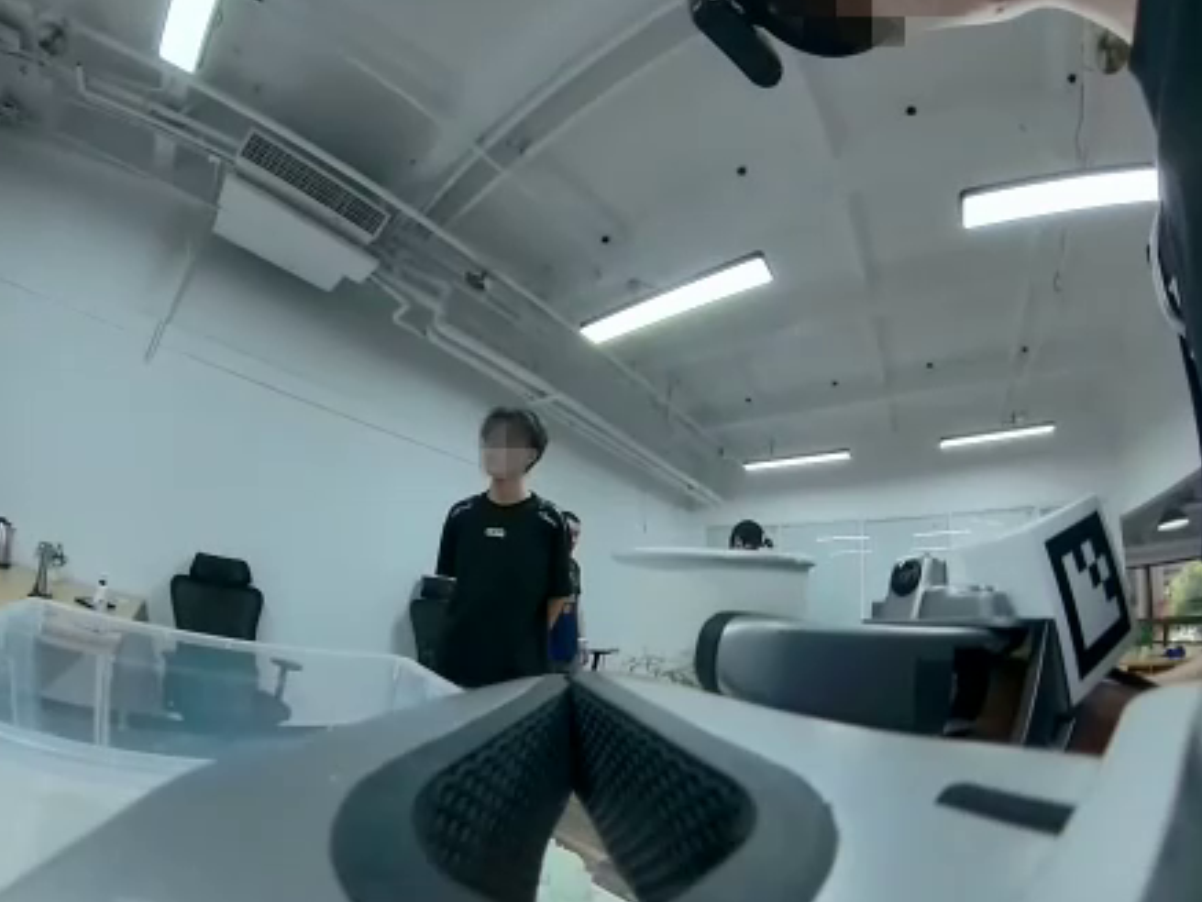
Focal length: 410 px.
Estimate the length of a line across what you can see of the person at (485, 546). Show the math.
Actual span ≈ 47.8 cm
Endpoints: (439, 545), (571, 549)
Span in pixels = sqrt((571 - 439)^2 + (549 - 545)^2) = 132 px
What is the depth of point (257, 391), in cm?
214.3
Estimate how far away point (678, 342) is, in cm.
392.9
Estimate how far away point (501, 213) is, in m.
2.593
